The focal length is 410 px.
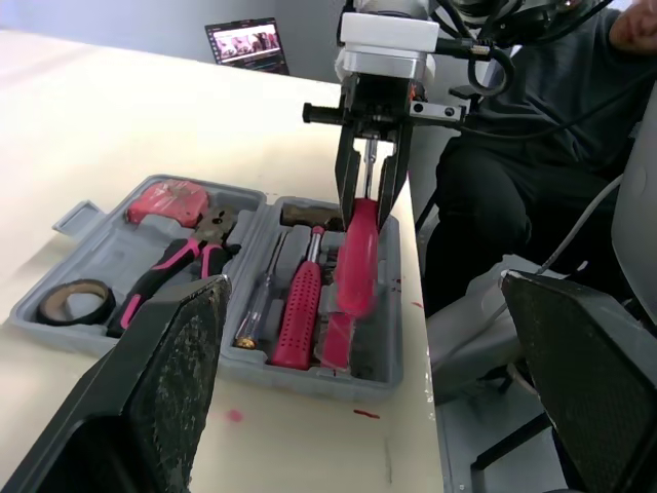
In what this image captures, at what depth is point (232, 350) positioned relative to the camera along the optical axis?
0.806ft

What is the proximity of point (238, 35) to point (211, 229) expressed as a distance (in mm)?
942

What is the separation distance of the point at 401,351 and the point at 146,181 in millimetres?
281

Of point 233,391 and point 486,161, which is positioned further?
point 486,161

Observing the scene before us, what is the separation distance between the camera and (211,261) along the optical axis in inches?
11.94

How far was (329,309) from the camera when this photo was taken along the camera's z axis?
28.0cm

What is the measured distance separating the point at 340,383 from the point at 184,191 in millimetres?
235

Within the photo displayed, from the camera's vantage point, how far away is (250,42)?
1115 millimetres

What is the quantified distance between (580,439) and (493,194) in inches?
32.68

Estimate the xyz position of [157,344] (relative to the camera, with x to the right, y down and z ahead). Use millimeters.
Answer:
(-28, 15, 64)

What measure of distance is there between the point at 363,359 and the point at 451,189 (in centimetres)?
70.3

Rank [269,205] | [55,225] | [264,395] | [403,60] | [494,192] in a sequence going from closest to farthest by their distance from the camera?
[403,60] → [264,395] → [55,225] → [269,205] → [494,192]

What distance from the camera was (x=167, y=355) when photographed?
6.6 cm

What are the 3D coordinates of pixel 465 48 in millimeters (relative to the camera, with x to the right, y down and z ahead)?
(69, -103, 205)

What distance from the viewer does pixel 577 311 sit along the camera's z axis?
0.07 metres

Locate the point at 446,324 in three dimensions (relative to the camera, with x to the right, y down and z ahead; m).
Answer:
(0.139, 0.092, 0.491)

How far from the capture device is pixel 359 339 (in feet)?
0.90

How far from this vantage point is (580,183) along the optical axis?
36.36 inches

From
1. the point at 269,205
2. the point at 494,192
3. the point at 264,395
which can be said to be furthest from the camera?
the point at 494,192

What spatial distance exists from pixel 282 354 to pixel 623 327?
0.20m

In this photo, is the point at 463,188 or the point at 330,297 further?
the point at 463,188

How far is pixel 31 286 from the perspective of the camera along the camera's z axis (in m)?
0.29

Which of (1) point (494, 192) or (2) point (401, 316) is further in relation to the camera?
(1) point (494, 192)
